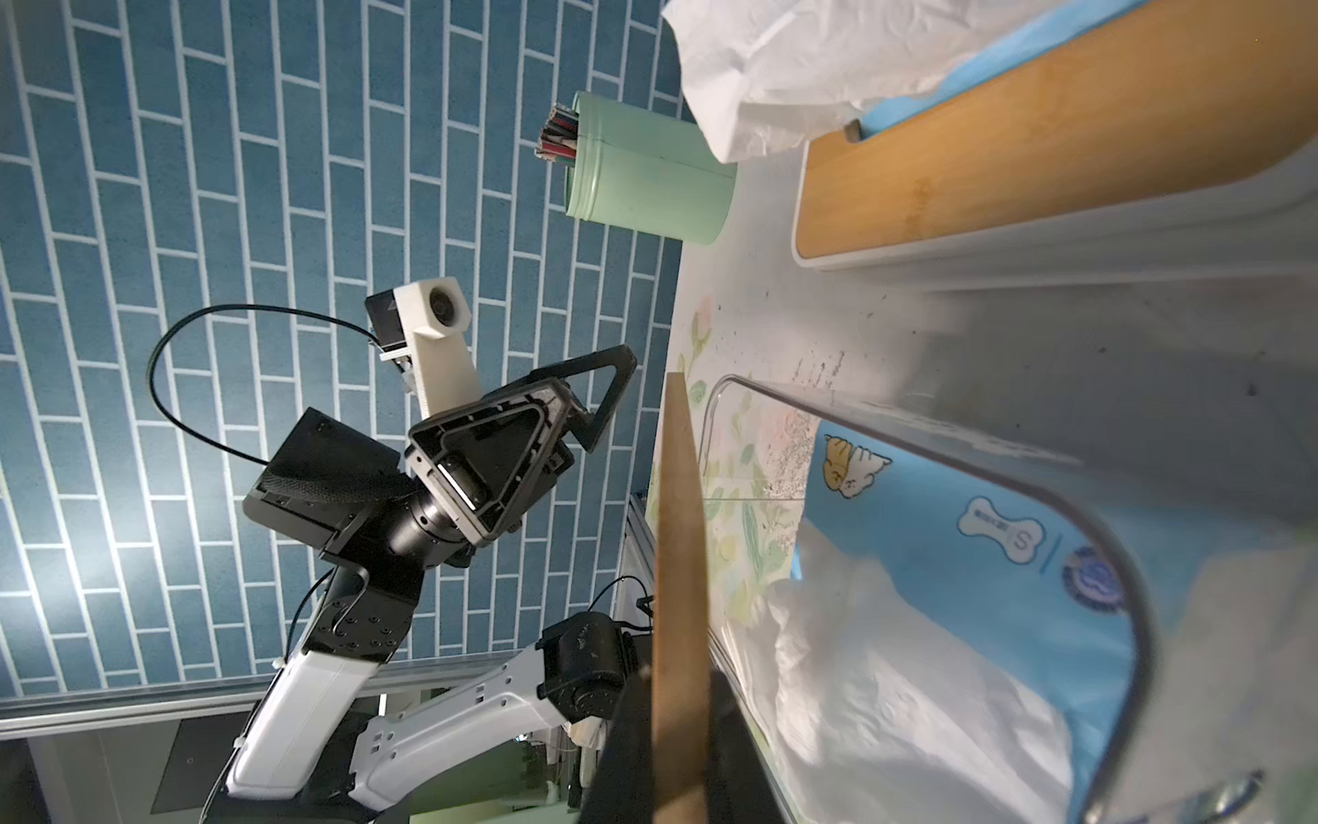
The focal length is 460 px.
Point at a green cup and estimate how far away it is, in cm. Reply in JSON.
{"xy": [647, 181], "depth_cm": 43.6}
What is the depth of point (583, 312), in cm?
66.6
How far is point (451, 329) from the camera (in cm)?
25.3
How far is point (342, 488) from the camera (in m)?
0.289
